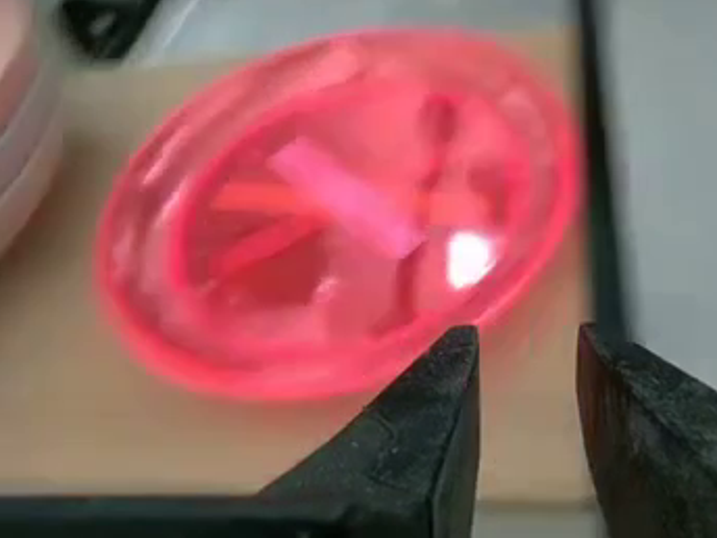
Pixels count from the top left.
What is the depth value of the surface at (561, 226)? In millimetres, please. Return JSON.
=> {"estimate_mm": 198}
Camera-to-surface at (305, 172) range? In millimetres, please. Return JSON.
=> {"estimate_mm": 254}
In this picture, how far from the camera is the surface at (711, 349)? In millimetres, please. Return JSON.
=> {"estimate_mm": 321}
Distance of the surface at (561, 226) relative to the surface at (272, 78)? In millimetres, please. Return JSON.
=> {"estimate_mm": 135}
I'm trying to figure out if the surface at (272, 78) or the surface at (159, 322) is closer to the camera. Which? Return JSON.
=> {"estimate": "surface at (159, 322)"}
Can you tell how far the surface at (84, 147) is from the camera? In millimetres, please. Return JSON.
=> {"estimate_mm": 302}
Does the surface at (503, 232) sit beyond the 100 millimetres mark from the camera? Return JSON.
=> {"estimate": true}
